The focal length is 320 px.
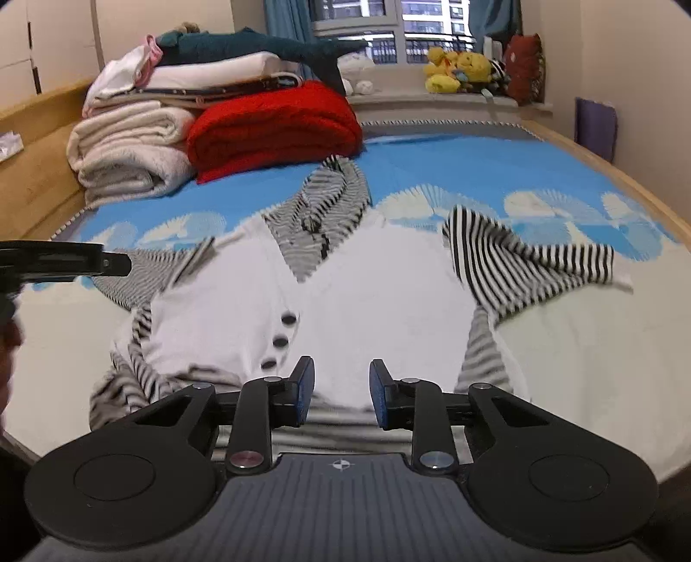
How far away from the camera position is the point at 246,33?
902mm

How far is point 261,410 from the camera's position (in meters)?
0.077

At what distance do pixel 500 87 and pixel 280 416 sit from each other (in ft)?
5.838

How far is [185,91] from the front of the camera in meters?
0.898

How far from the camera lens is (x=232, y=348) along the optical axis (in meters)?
0.401

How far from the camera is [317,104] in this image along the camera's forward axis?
898 mm

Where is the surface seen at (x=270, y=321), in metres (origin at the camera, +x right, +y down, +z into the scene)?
(-0.098, 0.046, 0.433)

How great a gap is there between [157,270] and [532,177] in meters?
0.962

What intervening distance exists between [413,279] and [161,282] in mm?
451

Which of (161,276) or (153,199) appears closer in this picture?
(161,276)

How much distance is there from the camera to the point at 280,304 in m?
0.460

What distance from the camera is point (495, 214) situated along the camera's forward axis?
2.004ft

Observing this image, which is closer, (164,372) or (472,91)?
(164,372)

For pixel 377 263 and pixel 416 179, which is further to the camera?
pixel 416 179

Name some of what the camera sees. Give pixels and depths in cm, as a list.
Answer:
- blue sheet (453, 160): 90.1 cm
- red blanket (277, 126): 90.2 cm

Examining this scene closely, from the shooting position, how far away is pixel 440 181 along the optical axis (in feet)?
2.550

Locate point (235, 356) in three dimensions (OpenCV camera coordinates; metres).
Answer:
(-0.135, 0.086, 0.388)

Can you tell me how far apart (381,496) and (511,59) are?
180.7 centimetres
